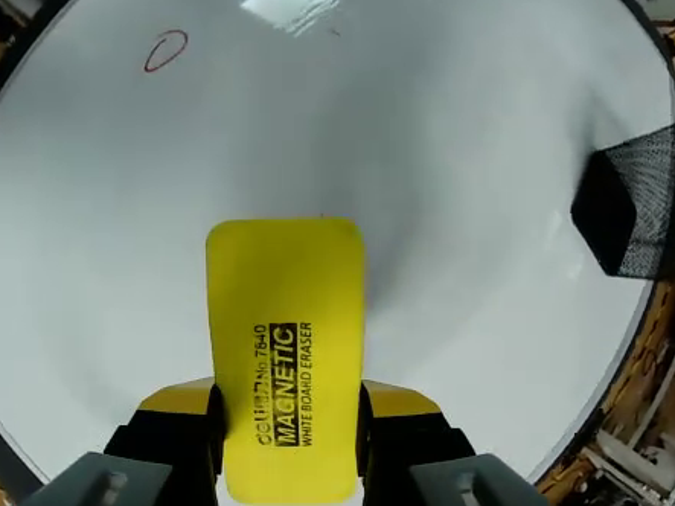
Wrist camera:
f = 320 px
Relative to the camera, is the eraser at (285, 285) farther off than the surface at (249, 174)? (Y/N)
N

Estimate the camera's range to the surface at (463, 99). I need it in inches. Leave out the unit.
6.8

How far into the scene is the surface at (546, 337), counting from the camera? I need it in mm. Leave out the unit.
181

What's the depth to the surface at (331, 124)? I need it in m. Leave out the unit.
0.166

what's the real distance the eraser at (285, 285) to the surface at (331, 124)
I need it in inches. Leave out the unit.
4.3

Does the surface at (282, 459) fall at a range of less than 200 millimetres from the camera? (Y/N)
Y

